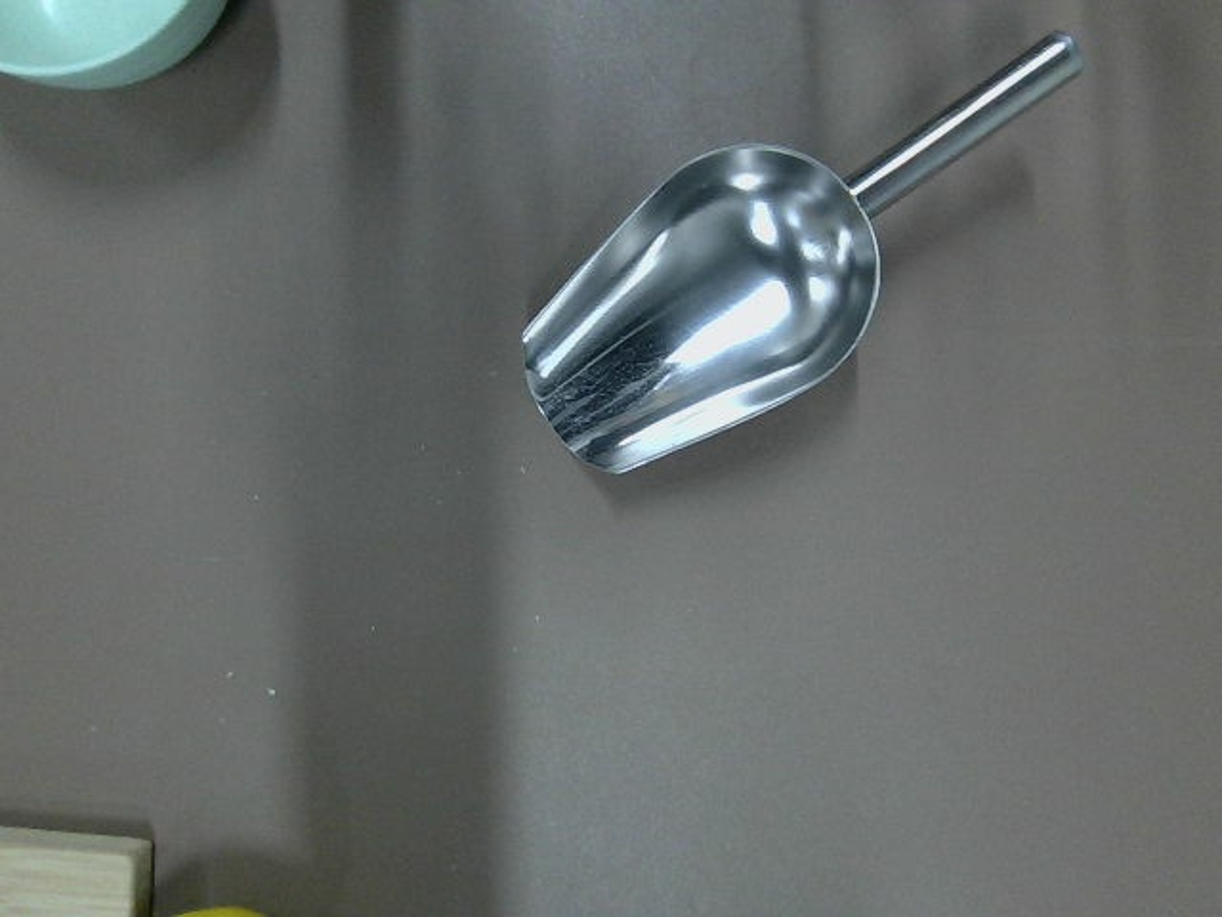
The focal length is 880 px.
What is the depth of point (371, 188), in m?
0.38
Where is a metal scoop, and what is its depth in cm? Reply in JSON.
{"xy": [732, 291], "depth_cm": 34.9}
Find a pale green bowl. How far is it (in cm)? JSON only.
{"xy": [58, 42], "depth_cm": 36.7}
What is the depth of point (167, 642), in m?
0.38
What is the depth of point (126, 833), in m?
0.38
